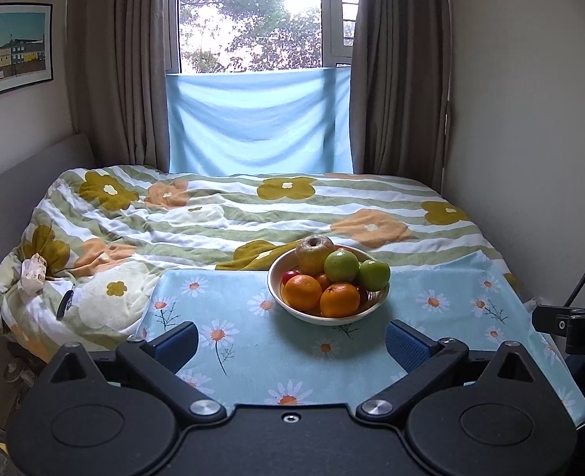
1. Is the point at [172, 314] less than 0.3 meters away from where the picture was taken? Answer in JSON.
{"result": false}
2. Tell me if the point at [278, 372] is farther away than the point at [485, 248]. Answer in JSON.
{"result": false}
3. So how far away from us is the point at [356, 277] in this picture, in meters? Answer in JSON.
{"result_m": 0.441}
